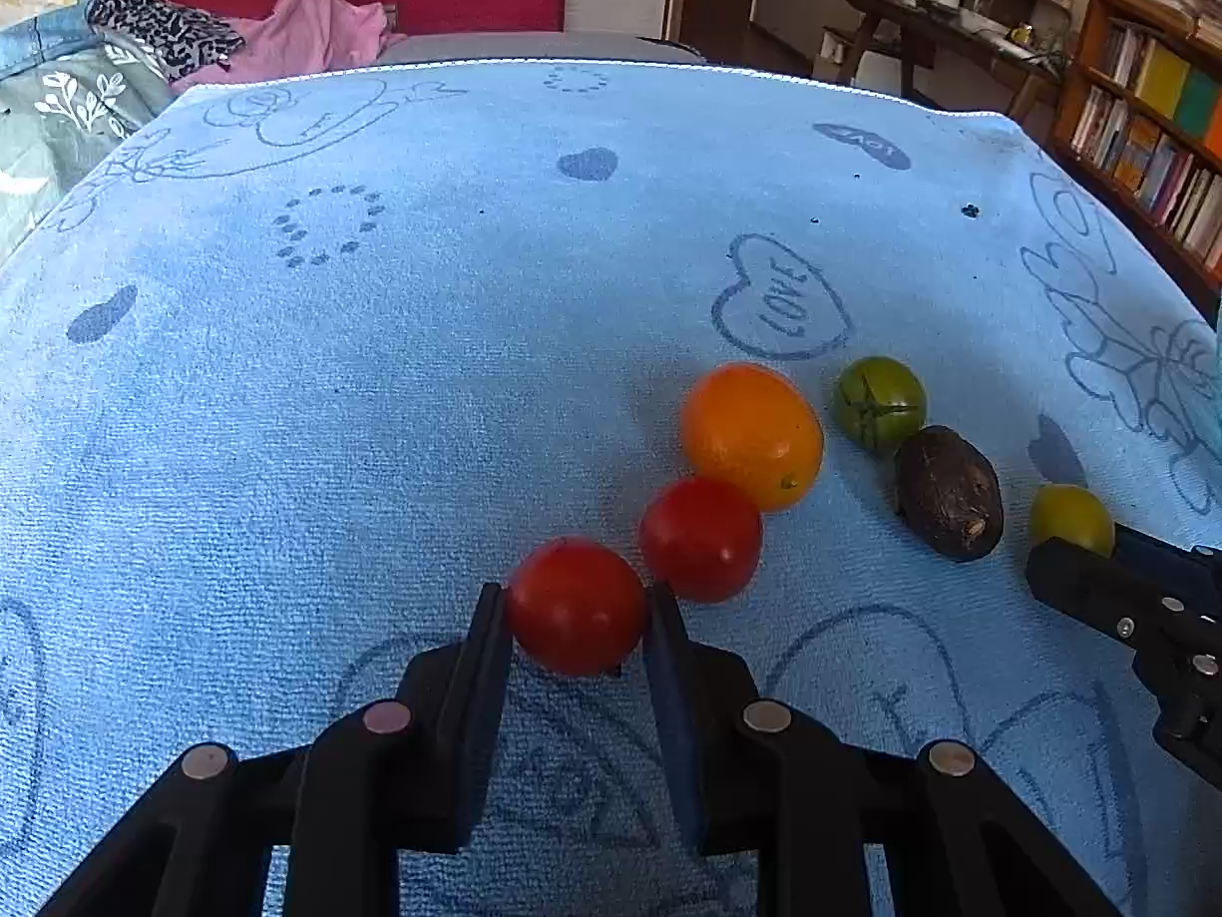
### If I drag the dark brown round fruit at pixel (951, 499) straight toward the orange fruit at pixel (751, 431), which way does it move in the image, left or right?
left

### If a plate must go to the left of both the small red tomato at pixel (701, 535) and the dark brown round fruit at pixel (951, 499) in the image, which one must it go beside, the dark brown round fruit at pixel (951, 499) or the small red tomato at pixel (701, 535)?
the small red tomato

### Moving the green tomato at pixel (879, 400) away from the photo's centre by pushing: which side is the pusher on, left or right?
left

